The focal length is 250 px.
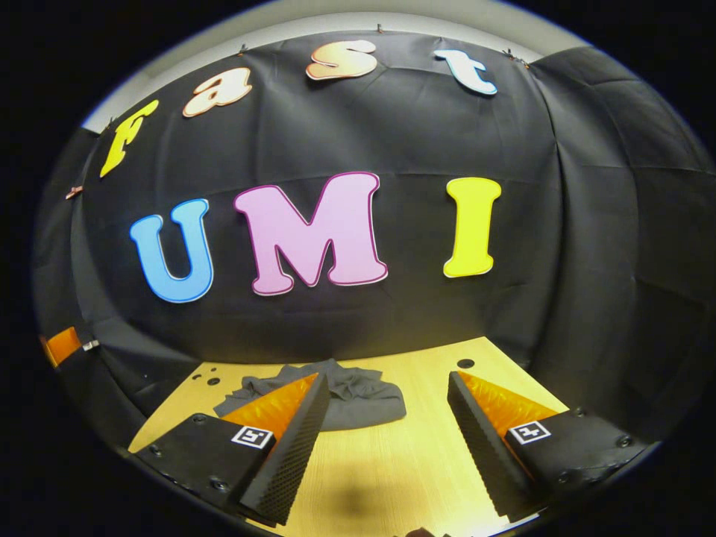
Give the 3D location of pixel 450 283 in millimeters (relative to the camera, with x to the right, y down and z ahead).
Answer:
(268, 50, 658)

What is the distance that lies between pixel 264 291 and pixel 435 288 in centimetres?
48.5

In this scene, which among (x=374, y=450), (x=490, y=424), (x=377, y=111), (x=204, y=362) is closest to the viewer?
(x=490, y=424)

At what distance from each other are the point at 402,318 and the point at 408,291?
0.103m

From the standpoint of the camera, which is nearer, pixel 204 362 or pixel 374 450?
pixel 374 450

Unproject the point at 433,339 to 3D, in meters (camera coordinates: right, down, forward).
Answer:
(0.250, 0.272, 0.737)

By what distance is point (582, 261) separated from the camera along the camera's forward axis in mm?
521

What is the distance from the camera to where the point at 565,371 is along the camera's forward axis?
51.7cm

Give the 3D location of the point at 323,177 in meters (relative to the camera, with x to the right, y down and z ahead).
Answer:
(-0.088, -0.249, 0.539)

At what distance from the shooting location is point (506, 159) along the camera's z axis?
54.7cm

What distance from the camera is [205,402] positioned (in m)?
0.502

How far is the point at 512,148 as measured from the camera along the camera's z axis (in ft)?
1.750

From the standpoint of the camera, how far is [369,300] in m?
0.657

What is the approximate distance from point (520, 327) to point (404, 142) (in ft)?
2.628

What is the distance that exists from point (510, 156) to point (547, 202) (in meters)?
0.227

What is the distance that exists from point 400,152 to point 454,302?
1.691ft

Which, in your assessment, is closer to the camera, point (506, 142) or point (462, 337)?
point (506, 142)

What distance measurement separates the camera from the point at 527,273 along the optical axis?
0.671m

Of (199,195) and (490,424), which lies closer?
(490,424)

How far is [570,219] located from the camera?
56.0 centimetres

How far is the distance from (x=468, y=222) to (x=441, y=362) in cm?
49.5

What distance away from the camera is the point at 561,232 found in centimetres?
60.6

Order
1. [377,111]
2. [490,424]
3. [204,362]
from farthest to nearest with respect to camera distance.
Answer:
[204,362] → [377,111] → [490,424]
